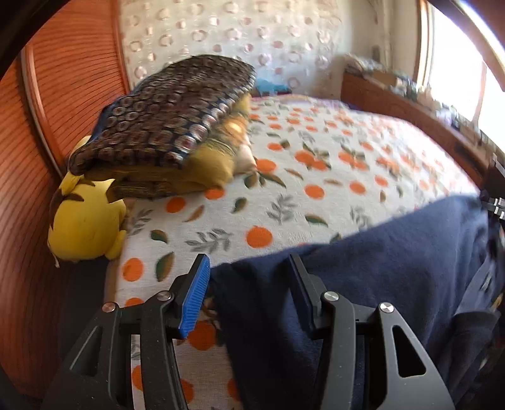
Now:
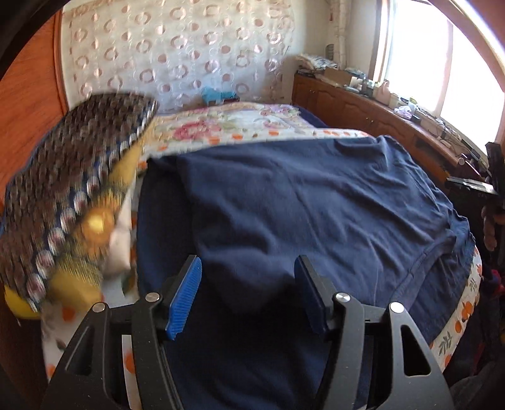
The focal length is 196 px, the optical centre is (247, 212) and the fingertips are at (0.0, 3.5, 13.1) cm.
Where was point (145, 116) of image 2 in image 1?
[252, 77]
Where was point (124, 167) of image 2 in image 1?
[245, 104]
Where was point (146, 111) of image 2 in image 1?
[252, 74]
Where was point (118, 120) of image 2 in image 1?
[231, 75]
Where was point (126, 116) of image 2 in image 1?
[237, 74]
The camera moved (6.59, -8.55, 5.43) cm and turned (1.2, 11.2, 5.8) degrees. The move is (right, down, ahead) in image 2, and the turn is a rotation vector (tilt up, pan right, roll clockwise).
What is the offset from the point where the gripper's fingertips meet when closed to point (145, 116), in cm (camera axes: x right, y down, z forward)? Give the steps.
Same point in image 1: (252, 77)
Lens distortion: too large to triangulate
Estimated depth ≈ 20.0 cm
Right of the camera ≈ -12.9 cm
Down from the camera ≈ -12.0 cm
From the fingertips = (right, down, depth) - fingertips = (-12.9, -12.0, 20.0) - (0.0, 3.5, 13.1) = (-12.9, -15.5, 6.9) cm
Between the fingers? no
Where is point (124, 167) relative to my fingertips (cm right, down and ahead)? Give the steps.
Same point in image 1: (245, 104)
Lens distortion: too large to triangulate
Estimated depth ≈ 16.6 cm
Right of the camera ≈ -12.5 cm
Down from the camera ≈ -4.5 cm
From the fingertips = (right, down, depth) - fingertips = (-12.5, -4.5, 16.6) - (0.0, 3.5, 13.1) = (-12.5, -8.0, 3.5) cm
Between the fingers? no
